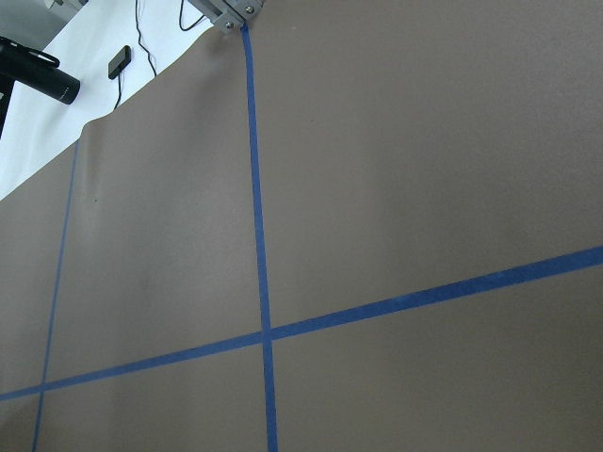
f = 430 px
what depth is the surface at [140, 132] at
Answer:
0.607 metres.
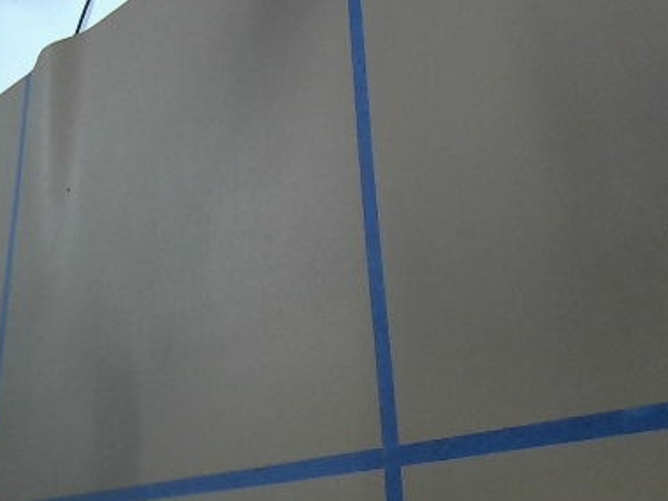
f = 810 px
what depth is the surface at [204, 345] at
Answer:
0.515 metres.
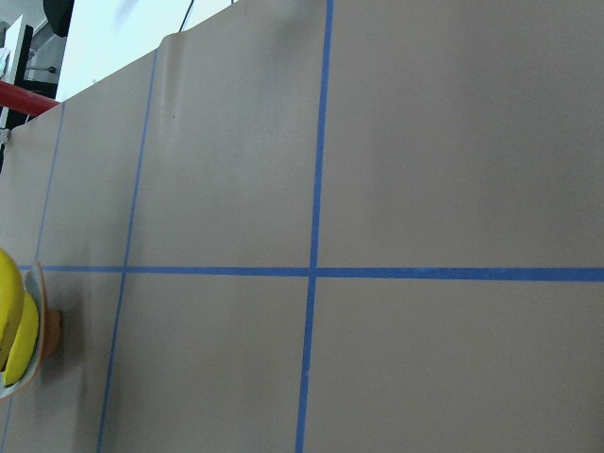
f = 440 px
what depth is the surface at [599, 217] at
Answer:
0.311 metres.
